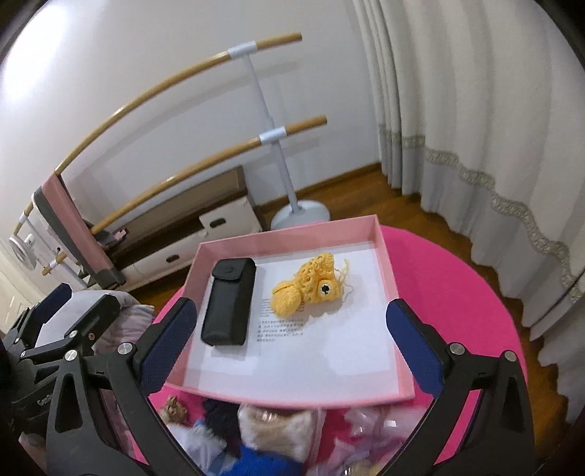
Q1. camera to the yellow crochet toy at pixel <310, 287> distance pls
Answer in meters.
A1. 0.275 metres.

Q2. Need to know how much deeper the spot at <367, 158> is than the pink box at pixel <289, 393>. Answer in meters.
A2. 1.544 metres.

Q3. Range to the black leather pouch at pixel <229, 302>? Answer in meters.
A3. 0.292 metres.

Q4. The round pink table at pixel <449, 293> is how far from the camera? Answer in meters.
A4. 0.242 metres.

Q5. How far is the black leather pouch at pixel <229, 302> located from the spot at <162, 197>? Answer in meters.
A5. 1.443 metres.

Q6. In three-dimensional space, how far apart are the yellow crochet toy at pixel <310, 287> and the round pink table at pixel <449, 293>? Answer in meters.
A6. 0.193 metres.

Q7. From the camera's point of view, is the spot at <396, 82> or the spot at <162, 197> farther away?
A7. The spot at <162, 197>.

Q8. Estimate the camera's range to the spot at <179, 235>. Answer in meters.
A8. 1.294 metres.

